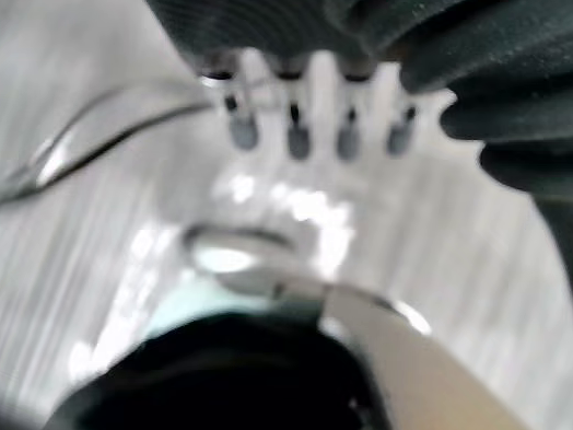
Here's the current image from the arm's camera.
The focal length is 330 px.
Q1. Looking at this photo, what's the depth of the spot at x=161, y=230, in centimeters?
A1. Somewhere near 58.2 centimeters.

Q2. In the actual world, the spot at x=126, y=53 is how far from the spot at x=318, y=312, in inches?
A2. My estimate is 21.9 inches.

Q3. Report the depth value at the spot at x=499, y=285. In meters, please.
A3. The spot at x=499, y=285 sits about 0.638 meters away.

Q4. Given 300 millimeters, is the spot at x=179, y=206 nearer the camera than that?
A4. No

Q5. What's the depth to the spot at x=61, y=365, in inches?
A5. Its depth is about 23.4 inches.

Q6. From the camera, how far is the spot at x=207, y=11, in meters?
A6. Close to 0.082 meters.

